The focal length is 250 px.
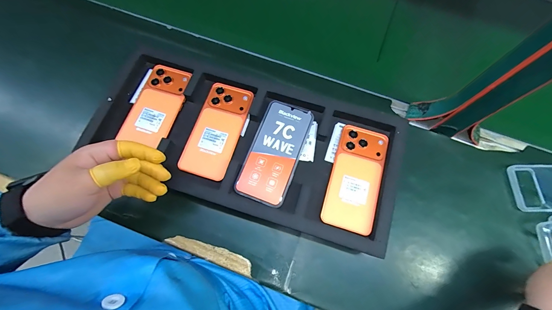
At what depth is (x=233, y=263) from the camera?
0.395 m

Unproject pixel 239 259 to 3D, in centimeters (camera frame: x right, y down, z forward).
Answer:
(-5.9, 16.7, 39.7)

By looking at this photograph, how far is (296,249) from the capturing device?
1.301 ft

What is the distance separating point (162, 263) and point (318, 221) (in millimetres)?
213

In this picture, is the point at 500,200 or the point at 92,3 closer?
the point at 500,200

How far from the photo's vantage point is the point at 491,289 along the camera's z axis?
15.59 inches

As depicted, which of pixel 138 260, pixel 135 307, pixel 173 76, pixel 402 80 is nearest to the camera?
pixel 135 307

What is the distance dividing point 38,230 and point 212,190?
7.72 inches

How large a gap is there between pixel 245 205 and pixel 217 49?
34.0 centimetres

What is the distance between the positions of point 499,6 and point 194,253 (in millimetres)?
849

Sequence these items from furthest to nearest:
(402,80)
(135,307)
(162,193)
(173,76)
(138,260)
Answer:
1. (402,80)
2. (173,76)
3. (162,193)
4. (138,260)
5. (135,307)

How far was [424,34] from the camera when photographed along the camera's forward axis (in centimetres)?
57.0

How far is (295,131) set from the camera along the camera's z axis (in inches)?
15.91

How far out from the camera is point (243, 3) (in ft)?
2.446

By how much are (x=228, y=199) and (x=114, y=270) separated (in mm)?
154

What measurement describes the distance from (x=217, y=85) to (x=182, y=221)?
237mm

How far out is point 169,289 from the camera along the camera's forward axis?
0.939 ft

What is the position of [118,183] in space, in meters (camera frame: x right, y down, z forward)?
(-0.216, 0.039, 0.342)

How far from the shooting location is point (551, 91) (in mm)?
618

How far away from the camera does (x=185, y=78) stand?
0.428 metres

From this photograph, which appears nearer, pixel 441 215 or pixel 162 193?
pixel 162 193

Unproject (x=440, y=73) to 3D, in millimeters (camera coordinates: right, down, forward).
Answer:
(348, -172, 527)

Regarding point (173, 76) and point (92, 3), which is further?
point (92, 3)
